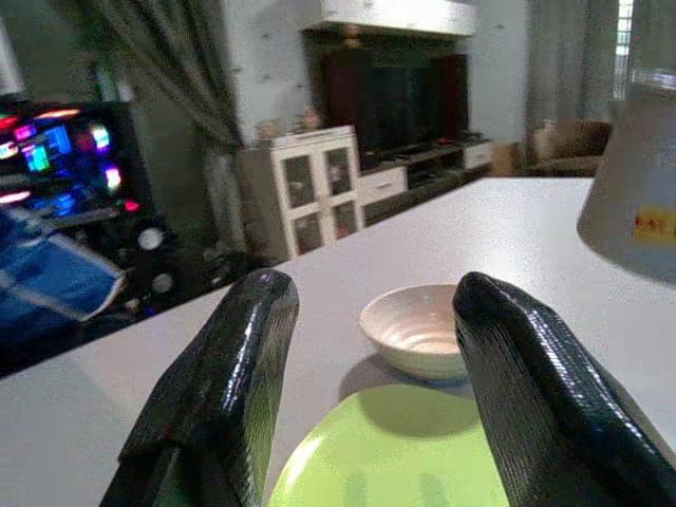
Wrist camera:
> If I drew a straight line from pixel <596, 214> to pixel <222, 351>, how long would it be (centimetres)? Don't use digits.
Twenty-two centimetres.
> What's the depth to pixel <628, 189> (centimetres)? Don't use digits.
Twenty centimetres.
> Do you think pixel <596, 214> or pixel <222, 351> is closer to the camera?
Pixel <222, 351>.
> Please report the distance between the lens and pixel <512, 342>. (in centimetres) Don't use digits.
Seven centimetres.
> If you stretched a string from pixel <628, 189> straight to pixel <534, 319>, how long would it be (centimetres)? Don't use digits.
Seventeen centimetres.
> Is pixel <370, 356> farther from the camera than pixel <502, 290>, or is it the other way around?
Pixel <370, 356>.
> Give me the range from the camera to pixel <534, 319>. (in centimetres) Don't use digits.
Seven centimetres.
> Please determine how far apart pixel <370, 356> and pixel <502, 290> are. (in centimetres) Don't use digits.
Thirty-nine centimetres.
